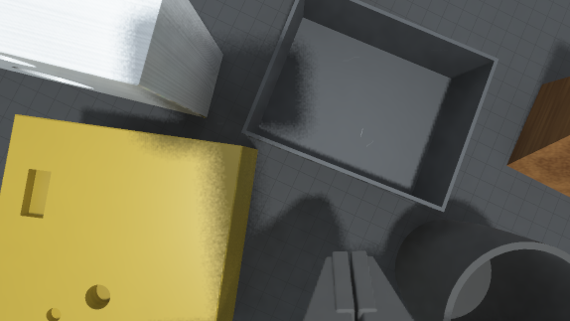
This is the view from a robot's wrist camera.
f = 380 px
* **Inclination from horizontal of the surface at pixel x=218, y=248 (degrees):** 0
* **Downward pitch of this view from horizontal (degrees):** 89
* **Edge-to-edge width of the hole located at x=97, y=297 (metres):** 0.009
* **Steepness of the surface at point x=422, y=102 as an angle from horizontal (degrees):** 0
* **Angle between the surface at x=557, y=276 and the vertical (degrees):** 1
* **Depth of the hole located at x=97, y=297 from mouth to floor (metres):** 0.009
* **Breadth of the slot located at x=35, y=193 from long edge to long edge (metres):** 0.008
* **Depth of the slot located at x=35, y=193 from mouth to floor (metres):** 0.004
